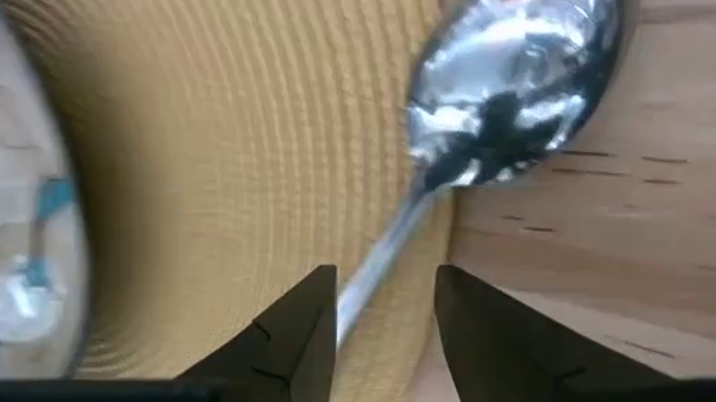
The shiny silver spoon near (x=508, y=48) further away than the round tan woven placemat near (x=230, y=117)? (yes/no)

no

